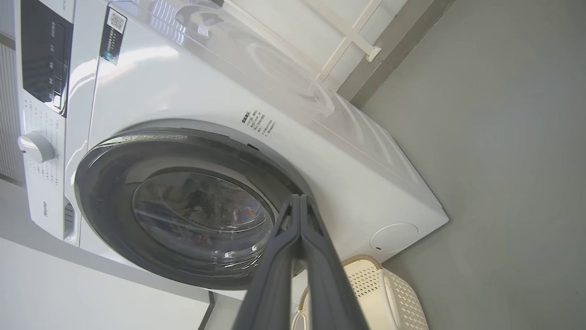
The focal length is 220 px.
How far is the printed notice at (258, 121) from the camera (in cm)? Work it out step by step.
Real span ≈ 4.5 cm
Opposite edges: (246, 113), (272, 130)
Apparent span = sqrt((272 - 246)^2 + (130 - 113)^2) = 31 px
Distance = focal length * real span / apparent span = 220 * 4.5 / 31 = 31.9 cm
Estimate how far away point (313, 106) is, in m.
0.44
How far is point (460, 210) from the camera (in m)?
0.47
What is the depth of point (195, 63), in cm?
28.7
